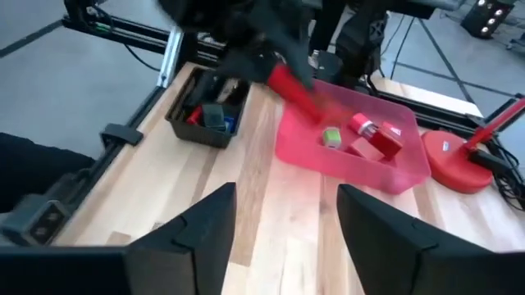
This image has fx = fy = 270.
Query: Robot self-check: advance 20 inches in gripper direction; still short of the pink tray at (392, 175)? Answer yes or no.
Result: No.
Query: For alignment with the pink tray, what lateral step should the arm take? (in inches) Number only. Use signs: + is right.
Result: 7.8
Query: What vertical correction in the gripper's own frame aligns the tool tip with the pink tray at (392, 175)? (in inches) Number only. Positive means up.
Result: -5.3
